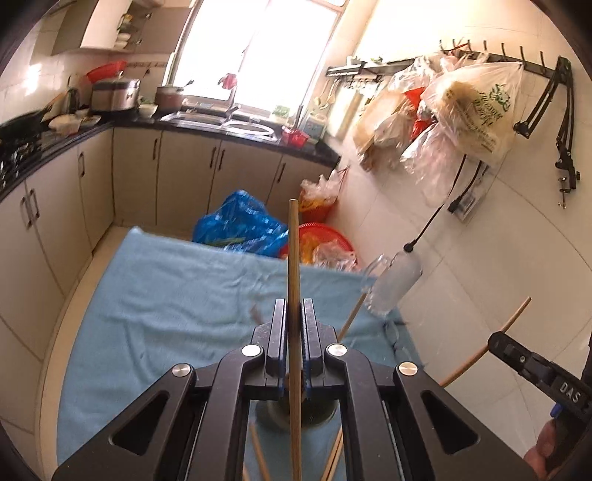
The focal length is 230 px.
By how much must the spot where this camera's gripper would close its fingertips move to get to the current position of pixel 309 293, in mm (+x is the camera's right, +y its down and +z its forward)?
(33, 71, 378)

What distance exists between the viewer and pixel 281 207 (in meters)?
1.476

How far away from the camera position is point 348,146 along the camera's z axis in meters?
1.224

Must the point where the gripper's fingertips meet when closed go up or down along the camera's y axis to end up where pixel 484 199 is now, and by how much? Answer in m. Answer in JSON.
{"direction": "up", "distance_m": 0.164}

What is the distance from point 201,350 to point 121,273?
0.223 metres

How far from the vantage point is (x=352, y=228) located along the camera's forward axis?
43.01 inches

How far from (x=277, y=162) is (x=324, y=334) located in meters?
1.307

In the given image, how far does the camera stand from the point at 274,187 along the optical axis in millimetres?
1381

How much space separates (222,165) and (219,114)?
577 millimetres

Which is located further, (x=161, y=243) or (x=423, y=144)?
(x=423, y=144)

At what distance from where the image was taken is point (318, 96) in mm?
1452

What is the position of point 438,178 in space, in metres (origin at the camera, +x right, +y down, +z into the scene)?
(0.435, -0.207, 0.569)

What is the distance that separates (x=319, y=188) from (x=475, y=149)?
0.864 meters

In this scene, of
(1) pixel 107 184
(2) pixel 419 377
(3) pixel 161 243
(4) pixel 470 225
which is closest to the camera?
(2) pixel 419 377

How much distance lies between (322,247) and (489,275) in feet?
2.199

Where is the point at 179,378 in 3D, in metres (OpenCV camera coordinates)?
(-0.039, 0.044, 0.060)

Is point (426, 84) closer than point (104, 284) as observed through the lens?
No

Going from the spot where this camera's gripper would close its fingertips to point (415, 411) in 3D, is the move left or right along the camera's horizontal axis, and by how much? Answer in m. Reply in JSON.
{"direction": "right", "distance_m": 0.036}

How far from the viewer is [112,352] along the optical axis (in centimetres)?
23.7

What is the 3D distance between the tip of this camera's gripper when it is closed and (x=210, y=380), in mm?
71

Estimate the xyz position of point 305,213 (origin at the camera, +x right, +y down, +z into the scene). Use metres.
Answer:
(0.059, -0.185, 1.247)

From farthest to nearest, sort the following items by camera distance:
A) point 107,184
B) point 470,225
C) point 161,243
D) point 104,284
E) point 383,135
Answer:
1. point 107,184
2. point 383,135
3. point 470,225
4. point 161,243
5. point 104,284

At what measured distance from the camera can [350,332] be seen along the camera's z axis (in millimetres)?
454

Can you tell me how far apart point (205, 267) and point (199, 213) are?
107.7cm

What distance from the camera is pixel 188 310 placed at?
36.0 centimetres

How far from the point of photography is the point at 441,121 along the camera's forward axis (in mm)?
436

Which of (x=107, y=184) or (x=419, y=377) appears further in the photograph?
(x=107, y=184)
